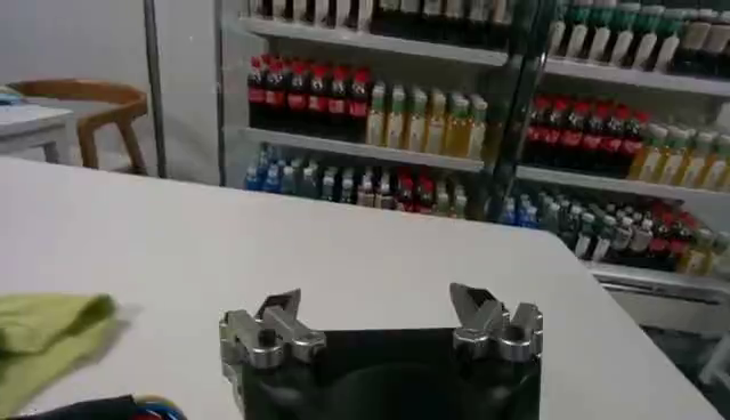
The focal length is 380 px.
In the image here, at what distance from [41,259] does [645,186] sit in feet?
5.38

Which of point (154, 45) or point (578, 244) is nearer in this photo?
point (578, 244)

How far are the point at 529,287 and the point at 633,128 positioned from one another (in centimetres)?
114.1

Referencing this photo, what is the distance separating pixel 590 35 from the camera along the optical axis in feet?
4.02

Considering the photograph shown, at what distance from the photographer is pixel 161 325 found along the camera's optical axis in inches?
13.96

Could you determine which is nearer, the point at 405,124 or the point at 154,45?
the point at 405,124

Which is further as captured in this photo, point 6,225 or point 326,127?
point 326,127

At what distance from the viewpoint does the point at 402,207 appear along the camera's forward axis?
56.13 inches

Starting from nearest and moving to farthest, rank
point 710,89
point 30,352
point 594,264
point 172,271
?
1. point 30,352
2. point 172,271
3. point 710,89
4. point 594,264

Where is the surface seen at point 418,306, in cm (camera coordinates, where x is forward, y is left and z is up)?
(43.2, -5.5, -10.2)

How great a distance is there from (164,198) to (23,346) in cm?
32.7

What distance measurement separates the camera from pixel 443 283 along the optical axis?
482mm

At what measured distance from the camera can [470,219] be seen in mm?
1461

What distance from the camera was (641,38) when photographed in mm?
1214

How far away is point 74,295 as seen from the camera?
37.7cm

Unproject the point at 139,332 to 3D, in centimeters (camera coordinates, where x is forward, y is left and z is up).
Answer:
(34.2, 21.0, -10.5)

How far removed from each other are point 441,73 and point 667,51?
2.517 ft

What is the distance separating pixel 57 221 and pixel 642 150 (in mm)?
1615

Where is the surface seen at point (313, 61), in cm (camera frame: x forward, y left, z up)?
(145.3, 21.7, 60.2)

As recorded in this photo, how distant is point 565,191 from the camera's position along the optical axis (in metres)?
1.54

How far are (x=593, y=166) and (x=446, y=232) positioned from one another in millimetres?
1036

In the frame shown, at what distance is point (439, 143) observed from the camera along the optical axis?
1347 mm

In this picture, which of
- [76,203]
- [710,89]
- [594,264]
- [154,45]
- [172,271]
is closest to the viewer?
[172,271]
